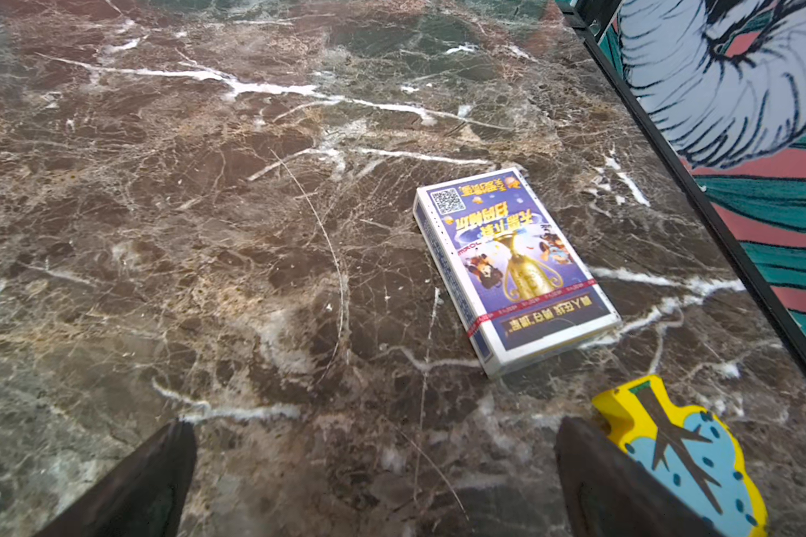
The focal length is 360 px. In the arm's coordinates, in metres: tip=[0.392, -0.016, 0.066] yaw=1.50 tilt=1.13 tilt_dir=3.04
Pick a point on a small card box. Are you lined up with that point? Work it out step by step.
Small card box: pixel (513, 268)
Where the gripper would land if lowered vertically: (359, 469)
Error right in the picture ≈ 0.067 m
Error up in the picture ≈ 0.072 m
Picture right, in the arm's axes = (cos(yaw), sin(yaw)) = (cos(1.50), sin(1.50)) = (0.071, 0.997)
Picture up, in the arm's axes = (-sin(yaw), cos(yaw)) = (-0.997, 0.071)
Move = error right × picture right + error up × picture up = 0.067 × (0.071, 0.997) + 0.072 × (-0.997, 0.071) = (-0.067, 0.072) m
Target = tip + move = (0.392, -0.016) + (-0.067, 0.072) = (0.325, 0.056) m
Length of the move = √((-0.067)² + 0.072²) = 0.098 m
Lined up (within 0.02 m)? 0.098 ≥ 0.02, so no
